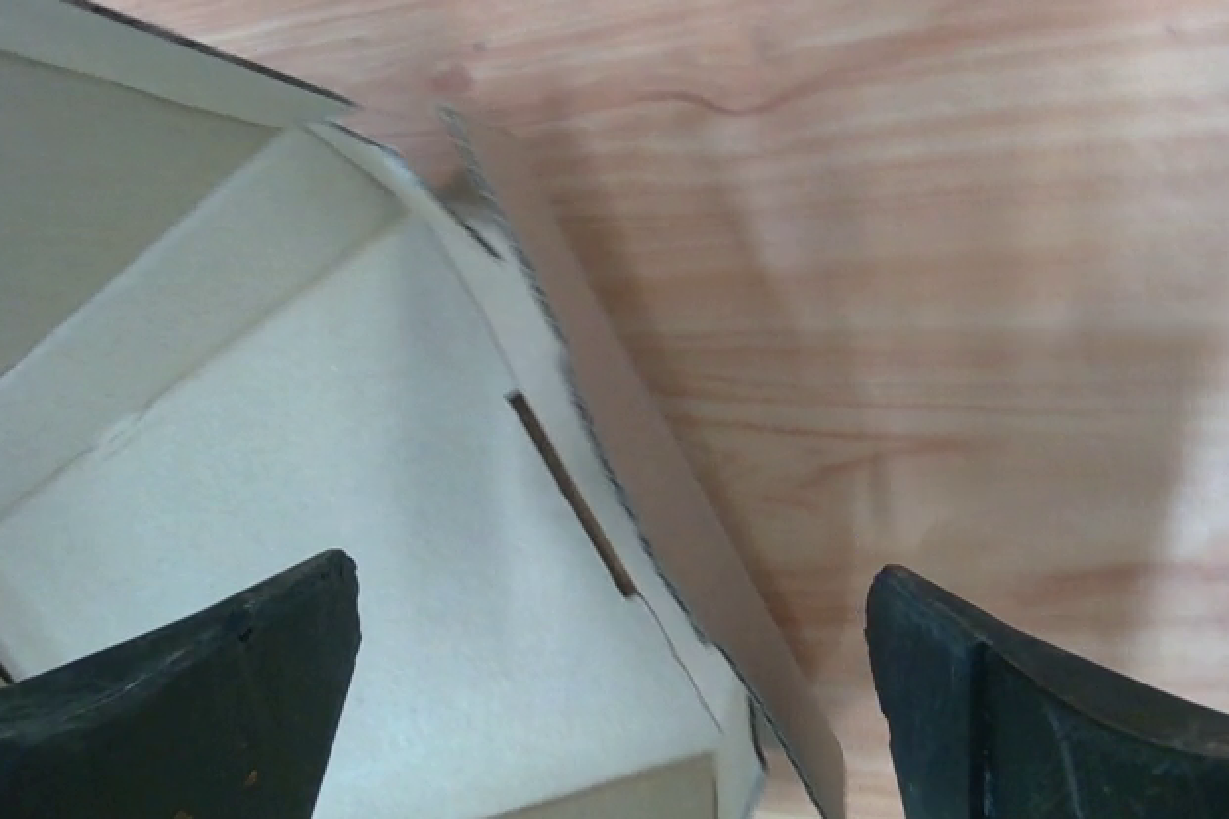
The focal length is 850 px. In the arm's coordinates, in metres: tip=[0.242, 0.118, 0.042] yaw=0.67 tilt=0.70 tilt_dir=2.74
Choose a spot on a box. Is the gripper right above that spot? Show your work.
Box: at (194, 361)
Where the gripper would land: (670, 520)
Gap right in the picture ≈ -0.115 m
Gap up in the picture ≈ 0.030 m
Picture right, in the arm's axes = (cos(yaw), sin(yaw)) = (cos(0.67), sin(0.67)) = (0.784, 0.621)
Picture up, in the arm's axes = (-sin(yaw), cos(yaw)) = (-0.621, 0.784)
Move = gap right · picture right + gap up · picture up = -0.115 · (0.784, 0.621) + 0.030 · (-0.621, 0.784) = (-0.109, -0.048) m
Goal = tip + move = (0.242, 0.118) + (-0.109, -0.048) = (0.133, 0.070) m
Distance to move = √((-0.109)² + (-0.048)²) = 0.119 m
Lined up (within 0.02 m)? 0.119 ≥ 0.02, so no
